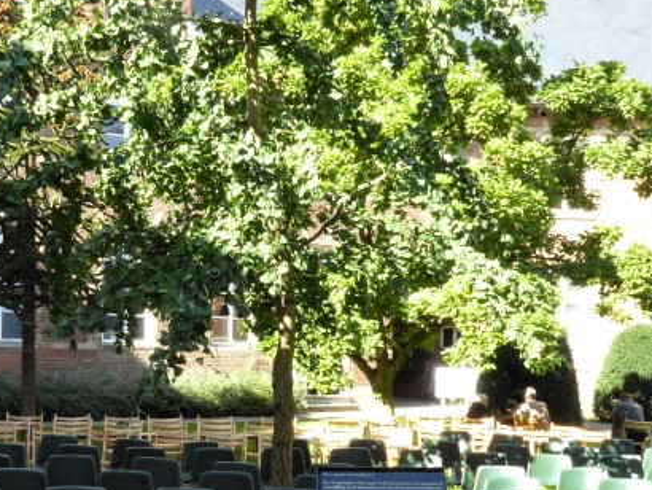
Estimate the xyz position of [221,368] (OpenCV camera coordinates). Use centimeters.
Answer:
(-226, 267, 2965)

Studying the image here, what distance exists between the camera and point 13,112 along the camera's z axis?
41.0 ft

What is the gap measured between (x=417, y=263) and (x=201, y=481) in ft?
10.7

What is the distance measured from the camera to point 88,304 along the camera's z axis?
1233 centimetres

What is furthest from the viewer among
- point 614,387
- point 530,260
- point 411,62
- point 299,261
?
point 614,387

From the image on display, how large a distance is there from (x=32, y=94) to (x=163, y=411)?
13.7m

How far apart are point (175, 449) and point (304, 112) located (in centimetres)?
739

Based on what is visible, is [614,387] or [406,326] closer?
[406,326]

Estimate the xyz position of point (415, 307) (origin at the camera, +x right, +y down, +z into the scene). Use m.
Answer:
(1.23, 0.87, 18.93)

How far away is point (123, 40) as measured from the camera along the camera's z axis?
12365mm

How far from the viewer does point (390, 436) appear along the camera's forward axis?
19933 millimetres

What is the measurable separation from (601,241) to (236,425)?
21.5 feet

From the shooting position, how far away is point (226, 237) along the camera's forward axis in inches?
462

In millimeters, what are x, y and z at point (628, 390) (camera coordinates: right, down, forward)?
(6587, 3178, 30108)

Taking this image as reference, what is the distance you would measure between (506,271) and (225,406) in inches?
627

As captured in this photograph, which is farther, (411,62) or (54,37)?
(411,62)

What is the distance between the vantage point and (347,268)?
12728mm

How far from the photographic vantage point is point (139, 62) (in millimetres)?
12265

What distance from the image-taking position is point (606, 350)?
3376 cm

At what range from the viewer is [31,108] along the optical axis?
502 inches

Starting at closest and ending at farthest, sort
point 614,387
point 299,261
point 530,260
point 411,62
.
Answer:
point 299,261 < point 411,62 < point 530,260 < point 614,387

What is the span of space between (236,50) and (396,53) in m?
1.55

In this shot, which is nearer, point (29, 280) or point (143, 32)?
point (143, 32)
